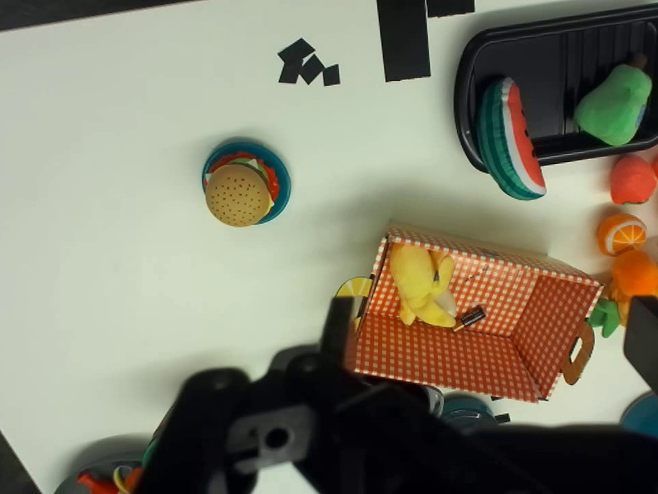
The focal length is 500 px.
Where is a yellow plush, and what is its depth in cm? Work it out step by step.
Position in the image: (420, 266)
Opposite edges: (396, 286), (448, 284)
Size in pixels = √((448 − 396)² + (286 − 284)²) = 52 px
Actual size ≈ 6.3 cm
Depth = focal length × actual size / size in pixels = 500 × 6.3 / 52 = 60.6 cm
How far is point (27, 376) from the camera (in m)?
0.67
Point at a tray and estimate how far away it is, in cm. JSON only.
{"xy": [557, 55], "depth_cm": 54.9}
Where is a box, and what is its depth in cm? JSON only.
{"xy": [500, 359], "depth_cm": 67.8}
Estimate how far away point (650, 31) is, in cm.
54.0
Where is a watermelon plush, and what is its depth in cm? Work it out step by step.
Position in the image: (508, 158)
Opposite edges: (489, 86), (520, 199)
Size in pixels = √((520 − 489)² + (199 − 86)²) = 117 px
Actual size ≈ 12.2 cm
Depth = focal length × actual size / size in pixels = 500 × 12.2 / 117 = 52.1 cm
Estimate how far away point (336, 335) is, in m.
0.13
